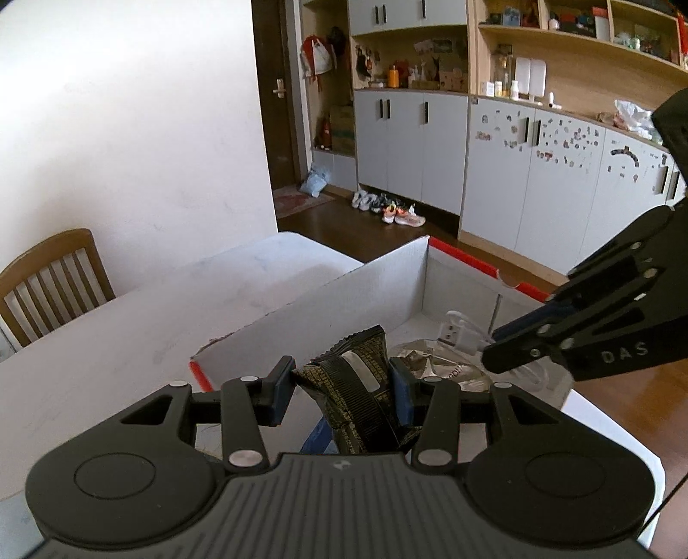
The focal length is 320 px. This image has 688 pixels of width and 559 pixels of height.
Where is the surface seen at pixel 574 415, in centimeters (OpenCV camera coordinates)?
(24.5, 13.9, 25.1)

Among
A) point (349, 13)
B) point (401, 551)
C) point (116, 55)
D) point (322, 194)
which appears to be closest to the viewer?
point (401, 551)

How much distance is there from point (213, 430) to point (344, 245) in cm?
188.6

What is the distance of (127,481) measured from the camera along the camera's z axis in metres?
0.042

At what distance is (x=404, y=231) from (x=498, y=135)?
3.115 feet

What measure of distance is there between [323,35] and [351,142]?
3.750 feet

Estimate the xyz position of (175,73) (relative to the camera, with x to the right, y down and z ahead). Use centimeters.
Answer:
(-55.6, -70.1, 79.0)

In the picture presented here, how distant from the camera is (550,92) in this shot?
1.338 meters

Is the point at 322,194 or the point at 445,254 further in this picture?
the point at 322,194

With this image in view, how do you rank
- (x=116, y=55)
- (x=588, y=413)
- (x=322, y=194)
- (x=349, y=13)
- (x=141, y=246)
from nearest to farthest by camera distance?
1. (x=588, y=413)
2. (x=116, y=55)
3. (x=141, y=246)
4. (x=349, y=13)
5. (x=322, y=194)

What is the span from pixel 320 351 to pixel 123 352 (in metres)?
0.285

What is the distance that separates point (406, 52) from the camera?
6.355ft

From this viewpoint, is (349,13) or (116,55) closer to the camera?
(116,55)

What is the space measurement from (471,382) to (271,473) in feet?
0.811

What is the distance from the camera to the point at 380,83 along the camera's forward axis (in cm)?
210.2

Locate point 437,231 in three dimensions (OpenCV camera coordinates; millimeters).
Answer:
(659, -359, 2129)

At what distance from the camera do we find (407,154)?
2.067 metres

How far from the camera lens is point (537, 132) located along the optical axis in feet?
4.323

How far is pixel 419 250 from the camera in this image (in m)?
0.345

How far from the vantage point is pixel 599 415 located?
24.2 centimetres

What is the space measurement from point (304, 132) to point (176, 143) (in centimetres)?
203.2

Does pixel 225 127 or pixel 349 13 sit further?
pixel 349 13

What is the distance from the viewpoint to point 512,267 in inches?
69.22
